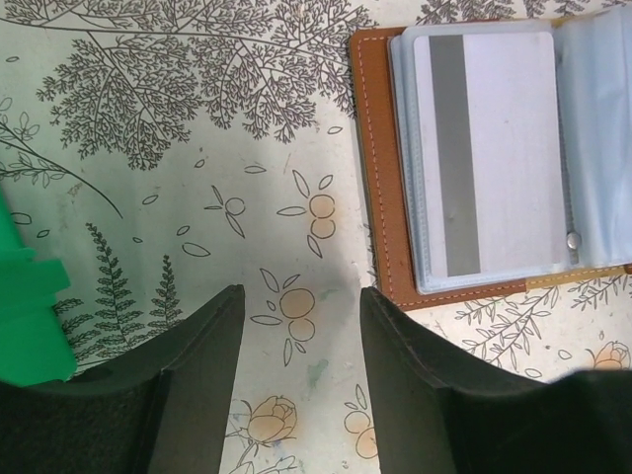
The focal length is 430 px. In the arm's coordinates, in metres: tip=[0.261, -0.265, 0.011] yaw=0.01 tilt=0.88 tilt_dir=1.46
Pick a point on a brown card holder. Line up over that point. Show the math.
Brown card holder: pixel (369, 39)
Spot straight below the gripper: (300, 292)
Gap right in the picture ≈ 0.024 m
Gap up in the picture ≈ 0.092 m
Picture right, in the arm's axes = (cos(yaw), sin(yaw)) = (cos(0.01), sin(0.01)) = (1.000, 0.010)
Picture up, in the arm's axes = (-sin(yaw), cos(yaw)) = (-0.010, 1.000)
Move = gap right · picture right + gap up · picture up = 0.024 · (1.000, 0.010) + 0.092 · (-0.010, 1.000) = (0.023, 0.092) m
New position = tip + move = (0.261, -0.265) + (0.023, 0.092) = (0.284, -0.173) m
Length of the move = √(0.023² + 0.092²) = 0.095 m
Lined up already (within 0.02 m)? 0.095 ≥ 0.02, so no
